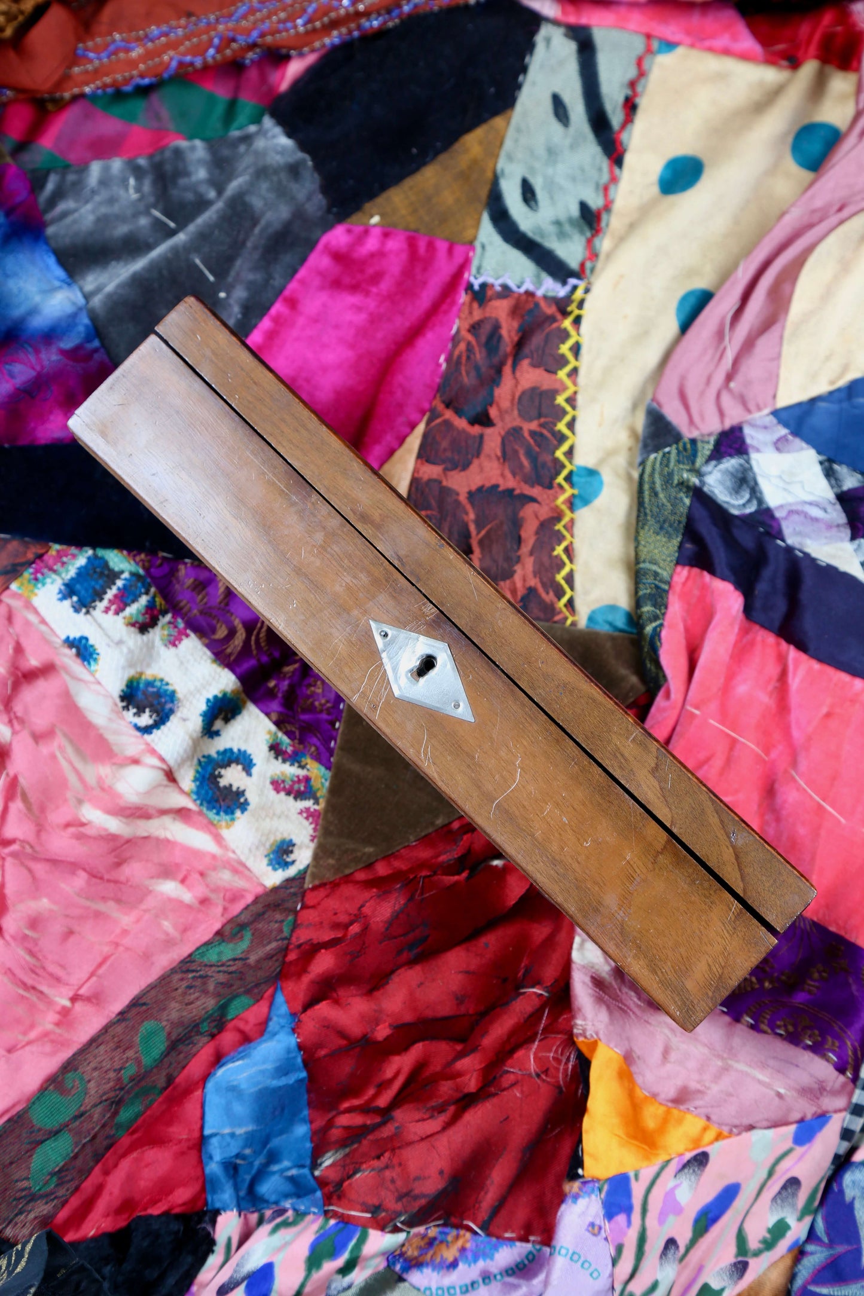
Query: From where this photo was taken, how far away is the metal escutcheon plate in inches? A rough figure will do. Number only.
Result: 16
Query: Is the surface at (234, 993) less than 40 in out from the lens? (yes/no)
Result: yes
Query: camera to the surface at (582, 406) longer than camera to the surface at (574, 844)? (yes/no)
Result: yes
Query: What's the camera's distance to the surface at (335, 235) in inches? A rough figure will do. Number only.
Result: 22
Query: Could you work out the distance between the metal escutcheon plate seen at (421, 670) and the surface at (335, 235) in inches? A rough figure will do. Number only.
Result: 10
Query: how far between the surface at (234, 993) and the surface at (574, 844)
I need it in inches. A rough figure will do. Number only.
Result: 7
